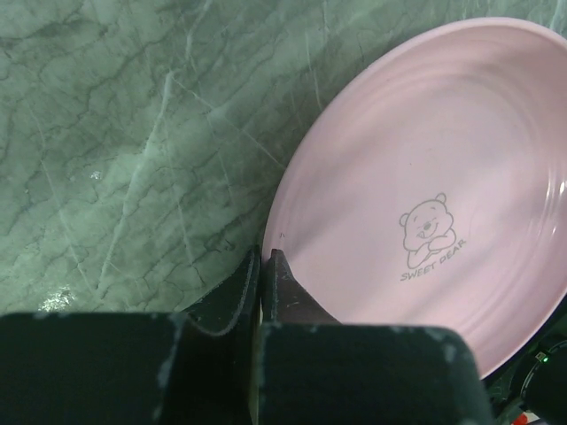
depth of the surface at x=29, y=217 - 122mm
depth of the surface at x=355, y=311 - 189mm
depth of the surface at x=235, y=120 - 139mm
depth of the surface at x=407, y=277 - 196mm
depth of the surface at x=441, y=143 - 172mm
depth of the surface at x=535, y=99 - 174mm
